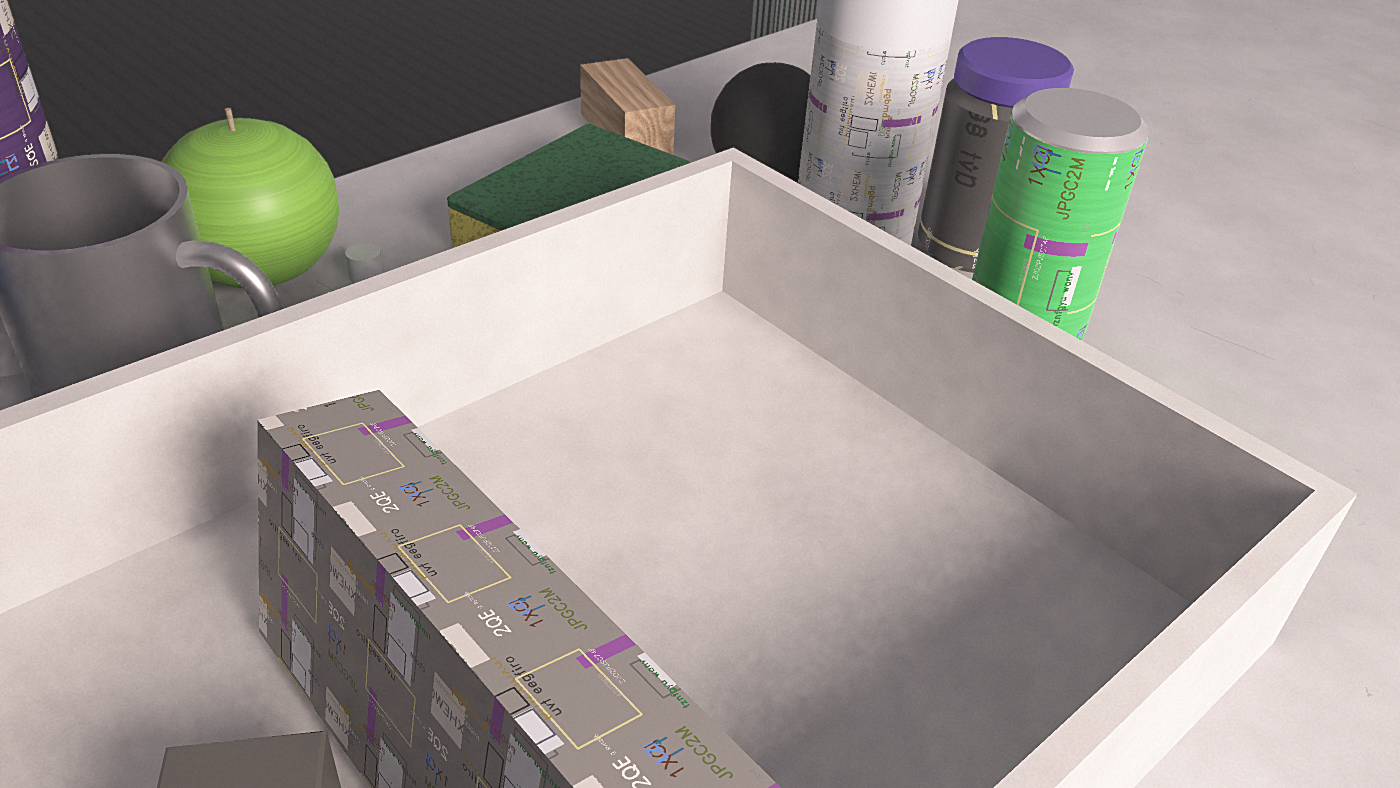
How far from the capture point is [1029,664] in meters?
0.399

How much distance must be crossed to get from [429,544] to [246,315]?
0.285 metres

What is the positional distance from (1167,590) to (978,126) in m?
0.241

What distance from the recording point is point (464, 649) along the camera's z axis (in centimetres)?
27.8

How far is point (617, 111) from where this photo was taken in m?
0.671

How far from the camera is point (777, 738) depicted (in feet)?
1.214

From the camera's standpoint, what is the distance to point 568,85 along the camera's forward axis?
8.909 feet

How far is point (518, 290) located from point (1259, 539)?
0.977ft

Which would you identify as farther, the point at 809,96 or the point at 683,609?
the point at 809,96

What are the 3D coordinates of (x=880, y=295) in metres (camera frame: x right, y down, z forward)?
(0.077, -0.042, 0.488)

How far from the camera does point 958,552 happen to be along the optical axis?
0.440 metres

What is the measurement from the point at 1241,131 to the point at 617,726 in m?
0.675

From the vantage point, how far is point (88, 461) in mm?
386

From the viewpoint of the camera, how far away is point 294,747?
31.1cm

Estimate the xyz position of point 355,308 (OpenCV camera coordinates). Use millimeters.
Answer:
(-129, -32, 428)

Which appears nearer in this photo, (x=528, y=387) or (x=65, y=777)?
(x=65, y=777)

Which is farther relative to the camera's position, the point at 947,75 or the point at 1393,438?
the point at 947,75
